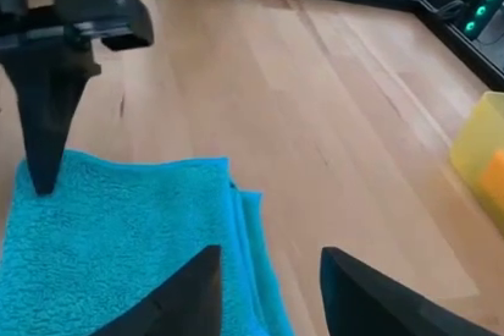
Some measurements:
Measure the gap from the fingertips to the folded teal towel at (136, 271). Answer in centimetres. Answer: Approximately 13.3 cm.
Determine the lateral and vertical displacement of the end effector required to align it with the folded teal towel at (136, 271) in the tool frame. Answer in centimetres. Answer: Left: 7.0 cm, then down: 5.7 cm.
